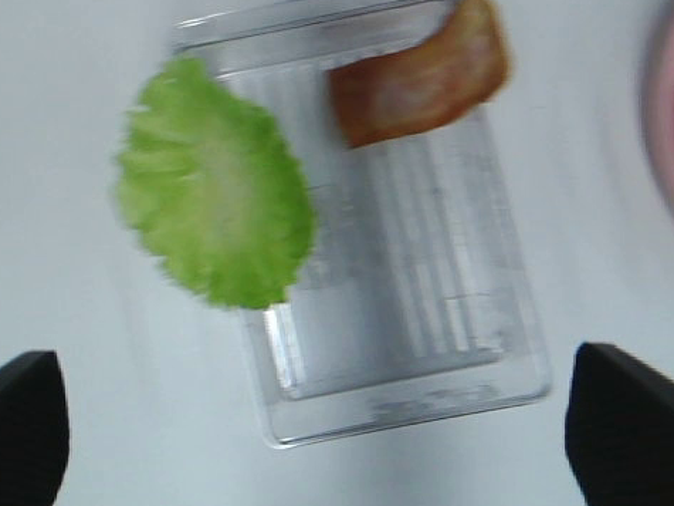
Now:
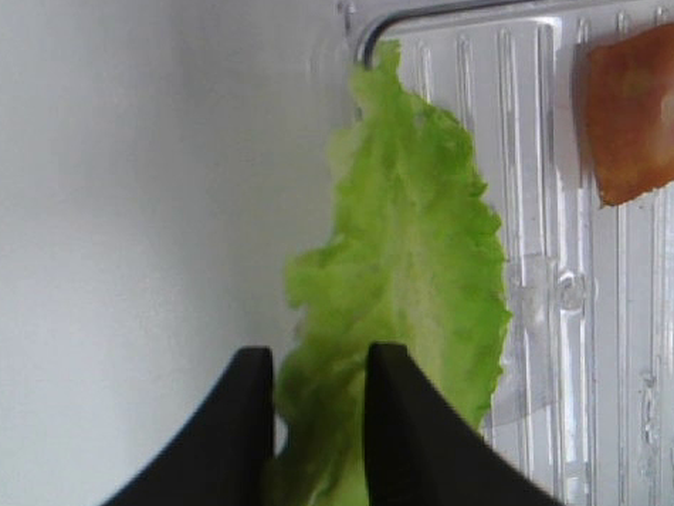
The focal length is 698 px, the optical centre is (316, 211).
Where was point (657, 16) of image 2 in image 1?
[362, 54]
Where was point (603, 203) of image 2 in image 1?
[349, 152]
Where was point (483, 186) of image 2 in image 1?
[284, 151]
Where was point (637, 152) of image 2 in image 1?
[359, 122]
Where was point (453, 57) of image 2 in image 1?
[259, 87]
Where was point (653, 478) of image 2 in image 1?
[432, 329]
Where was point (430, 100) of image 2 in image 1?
[250, 109]
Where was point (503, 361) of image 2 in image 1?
[317, 253]
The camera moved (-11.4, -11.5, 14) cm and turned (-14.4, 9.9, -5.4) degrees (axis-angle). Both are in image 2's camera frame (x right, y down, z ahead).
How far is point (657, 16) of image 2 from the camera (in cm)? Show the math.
Same point in image 1: (362, 54)
Lens distortion: small
With the camera's turn undone = (362, 54) rotated by (14.4, -9.9, 5.4) degrees = (264, -147)
Shift in x = 264 - 657 = -393 px
Pixels from centre = 264 - 316 = -52 px
Depth = (focal length × move right - pixels from centre × move ahead) / shift = (698 × (-11.4) - (-52) × 14) / (-393) = (-7957.2 - (-728)) / (-393) = -7229.2 / (-393) = 18.4 cm
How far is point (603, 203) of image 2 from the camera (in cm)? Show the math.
Same point in image 1: (349, 152)
Lens distortion: small
With the camera's turn undone = (349, 152) rotated by (14.4, -9.9, 5.4) degrees = (240, -36)
Shift in x = 240 - 603 = -363 px
Pixels from centre = 240 - 316 = -76 px
Depth = (focal length × move right - pixels from centre × move ahead) / shift = (698 × (-11.4) - (-76) × 14) / (-363) = (-7957.2 - (-1064)) / (-363) = -6893.2 / (-363) = 19.0 cm
